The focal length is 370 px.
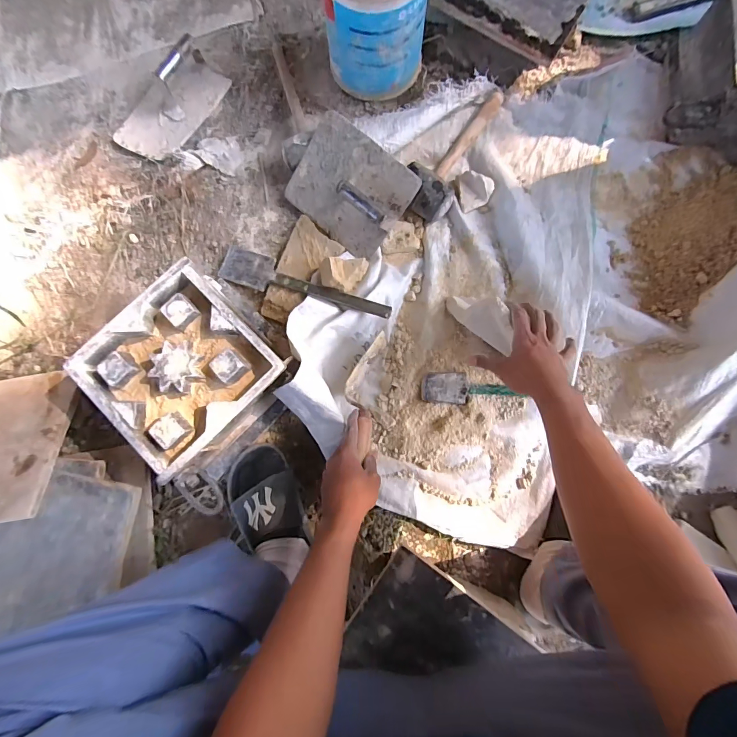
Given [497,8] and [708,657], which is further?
[497,8]

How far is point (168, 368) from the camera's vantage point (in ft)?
1.731

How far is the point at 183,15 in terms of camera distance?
771 mm

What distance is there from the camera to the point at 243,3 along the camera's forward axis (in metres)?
0.764

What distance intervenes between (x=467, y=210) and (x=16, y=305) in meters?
0.861

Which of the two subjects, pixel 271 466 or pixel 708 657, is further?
pixel 271 466

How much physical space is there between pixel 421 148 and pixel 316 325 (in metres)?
0.402

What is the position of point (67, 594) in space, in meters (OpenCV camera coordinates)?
(-0.457, 0.344, 0.560)

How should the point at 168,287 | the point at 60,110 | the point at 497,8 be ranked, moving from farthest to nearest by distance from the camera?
1. the point at 60,110
2. the point at 497,8
3. the point at 168,287

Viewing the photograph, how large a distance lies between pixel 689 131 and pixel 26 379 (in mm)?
1261

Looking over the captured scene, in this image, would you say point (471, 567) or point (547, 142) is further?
point (547, 142)

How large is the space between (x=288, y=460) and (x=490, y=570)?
0.384 m

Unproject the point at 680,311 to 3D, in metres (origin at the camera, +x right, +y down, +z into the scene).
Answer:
(0.528, -0.097, 0.624)

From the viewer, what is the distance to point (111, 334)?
1.778 ft

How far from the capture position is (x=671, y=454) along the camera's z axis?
592 millimetres

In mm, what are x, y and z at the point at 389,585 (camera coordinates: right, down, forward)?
(27, 286, 488)

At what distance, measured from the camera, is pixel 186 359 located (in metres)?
0.527

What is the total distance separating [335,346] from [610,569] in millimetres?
469

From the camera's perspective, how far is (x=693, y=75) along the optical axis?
675 mm

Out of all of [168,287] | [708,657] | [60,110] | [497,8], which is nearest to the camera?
[708,657]

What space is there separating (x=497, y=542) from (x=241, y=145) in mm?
855

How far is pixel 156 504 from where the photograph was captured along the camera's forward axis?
624mm

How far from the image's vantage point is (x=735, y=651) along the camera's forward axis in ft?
0.818
